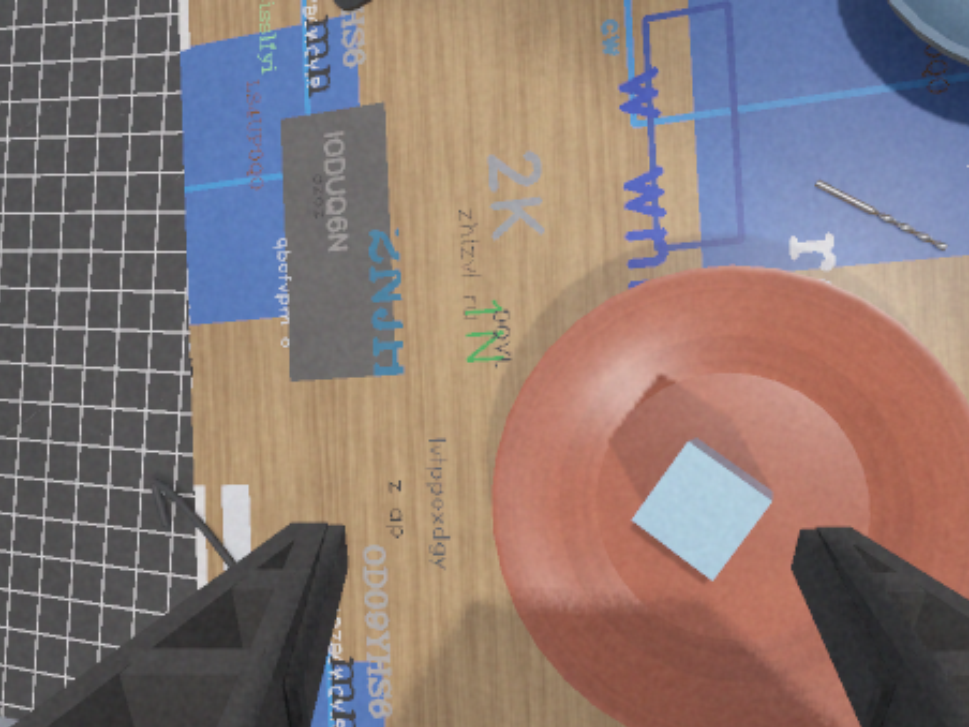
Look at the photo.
How far sideways must you move the gripper to be aligned with the drill bit @ (x=873, y=211), in cm? Just the number. Use signs: + is right.
13.7
Would the plate @ (x=785, y=423) remain out ahead of the end effector after it moves 8 centimeters forward? (Y/N)
Y.
Say whether the arm needs to shift left or right to align with the plate @ (x=785, y=423).
right
how far ahead of the gripper tips is the surface at (x=226, y=455) along its axis
Measure in cm. Just the number.
26.6
How far do I shift left or right to line up with the cube @ (x=704, y=507), in cm? Just the number. Count right as positive.
6.4
